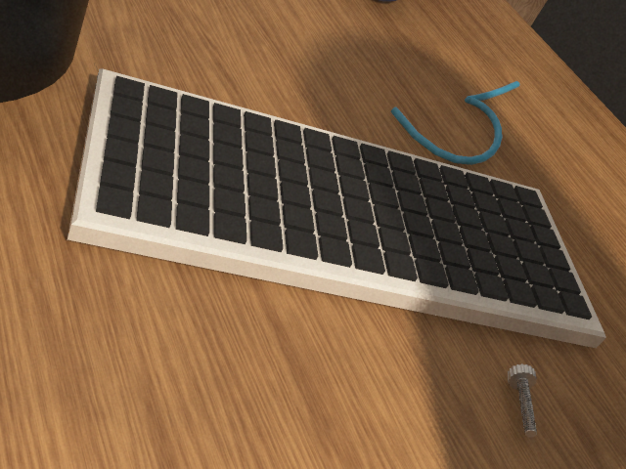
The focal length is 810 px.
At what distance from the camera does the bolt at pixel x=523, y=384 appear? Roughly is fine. about 41 cm
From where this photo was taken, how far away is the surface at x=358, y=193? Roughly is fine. about 46 cm
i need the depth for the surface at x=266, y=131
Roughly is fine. about 47 cm
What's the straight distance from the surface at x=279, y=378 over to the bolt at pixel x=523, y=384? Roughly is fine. about 13 cm
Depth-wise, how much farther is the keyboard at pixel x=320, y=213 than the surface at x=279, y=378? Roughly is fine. about 7 cm
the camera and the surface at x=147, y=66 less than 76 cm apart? yes
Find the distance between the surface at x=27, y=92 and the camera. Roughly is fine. about 43 cm
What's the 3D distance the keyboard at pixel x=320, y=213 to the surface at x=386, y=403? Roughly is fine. about 11 cm
